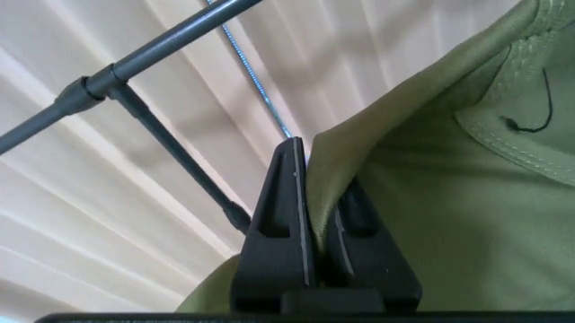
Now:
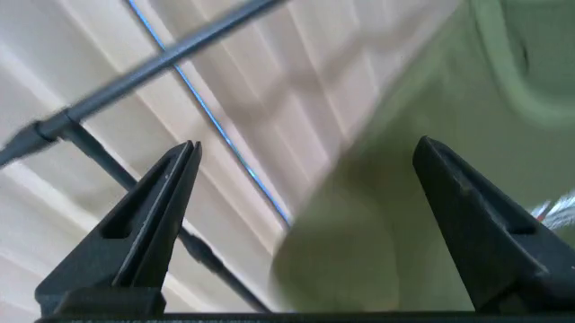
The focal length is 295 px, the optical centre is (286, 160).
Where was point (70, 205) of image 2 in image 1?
[120, 159]
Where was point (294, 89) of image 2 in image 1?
[345, 52]
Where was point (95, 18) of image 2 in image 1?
out of view
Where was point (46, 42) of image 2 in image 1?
out of view
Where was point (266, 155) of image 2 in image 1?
[309, 122]
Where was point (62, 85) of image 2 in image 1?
[111, 42]
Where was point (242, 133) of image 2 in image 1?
[286, 97]
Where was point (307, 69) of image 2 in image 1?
[362, 29]
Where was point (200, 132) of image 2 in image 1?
[243, 94]
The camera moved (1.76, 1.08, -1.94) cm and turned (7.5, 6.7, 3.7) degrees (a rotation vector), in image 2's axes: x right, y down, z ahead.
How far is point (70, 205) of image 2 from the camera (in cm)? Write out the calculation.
Same point in image 1: (120, 159)
Lens distortion: small
Corrected for the turn = (120, 159) rotated by (-7.5, -6.7, -3.7) degrees = (71, 212)
Disparity in y = 212 − 205 = 7 px, too small to triangulate
Depth ≈ 60.2 cm
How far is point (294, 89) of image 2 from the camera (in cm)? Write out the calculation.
Same point in image 1: (345, 52)
Lens distortion: small
Corrected for the turn = (345, 52) rotated by (-7.5, -6.7, -3.7) degrees = (303, 93)
Disparity in x = 303 − 294 = 9 px, too small to triangulate
Depth ≈ 58.8 cm
